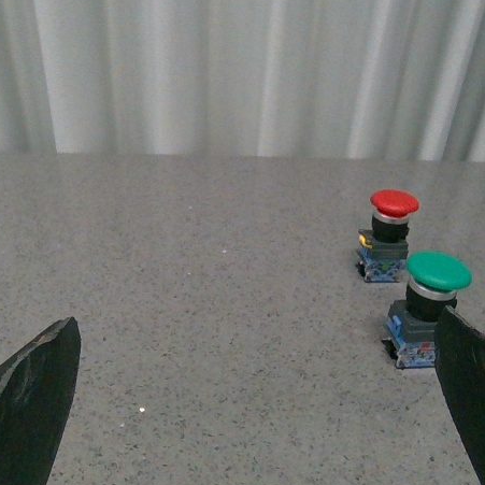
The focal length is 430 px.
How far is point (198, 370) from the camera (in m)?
0.290
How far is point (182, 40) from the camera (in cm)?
60.4
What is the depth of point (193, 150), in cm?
68.2
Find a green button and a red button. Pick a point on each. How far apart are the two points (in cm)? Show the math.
Green button: at (437, 269), depth ≈ 26.7 cm
Red button: at (394, 203), depth ≈ 34.7 cm
Difference across the image ≈ 4.8 cm
Depth difference = 34.7 - 26.7 = 8.0 cm
Straight-line distance = sqrt(difference across the image^2 + depth difference^2) = sqrt(4.8^2 + 8.0^2) = 9.3 cm
